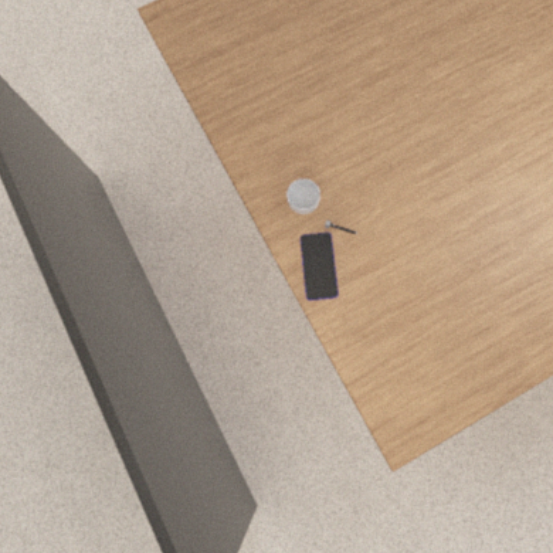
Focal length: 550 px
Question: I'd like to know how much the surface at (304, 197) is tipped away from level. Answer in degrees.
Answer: 0

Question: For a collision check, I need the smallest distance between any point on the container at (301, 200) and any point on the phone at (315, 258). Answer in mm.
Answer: 45

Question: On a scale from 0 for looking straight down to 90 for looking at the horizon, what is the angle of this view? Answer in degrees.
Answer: 12

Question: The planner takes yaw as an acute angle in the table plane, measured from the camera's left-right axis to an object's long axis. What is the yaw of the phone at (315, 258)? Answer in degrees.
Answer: 85

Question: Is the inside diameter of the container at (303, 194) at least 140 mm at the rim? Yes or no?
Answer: No.

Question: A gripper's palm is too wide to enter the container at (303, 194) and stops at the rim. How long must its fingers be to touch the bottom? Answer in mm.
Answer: 26

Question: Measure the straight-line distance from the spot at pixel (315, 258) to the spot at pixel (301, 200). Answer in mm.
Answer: 132

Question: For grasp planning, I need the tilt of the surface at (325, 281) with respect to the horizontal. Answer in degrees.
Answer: 0

